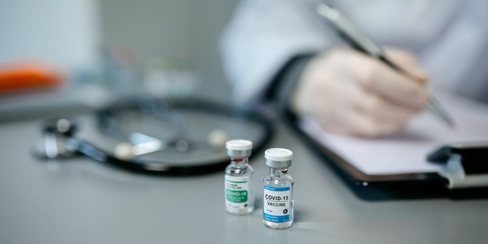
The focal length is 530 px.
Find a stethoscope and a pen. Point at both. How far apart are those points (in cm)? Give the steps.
Stethoscope: pixel (147, 143), depth ≈ 38.7 cm
Pen: pixel (373, 52), depth ≈ 35.6 cm
Offset in the image plane ≈ 16.9 cm
Depth offset = 38.7 − 35.6 = 3.1 cm
Distance = √(offset in the image plane² + depth offset²) = √(16.9² + 3.1²) = 17.2 cm
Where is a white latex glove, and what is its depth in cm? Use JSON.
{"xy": [361, 92], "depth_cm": 39.0}
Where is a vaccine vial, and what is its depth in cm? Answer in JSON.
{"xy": [278, 190], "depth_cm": 26.1}
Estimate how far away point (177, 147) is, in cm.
38.0
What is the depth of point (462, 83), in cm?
51.8
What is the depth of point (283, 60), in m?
0.508
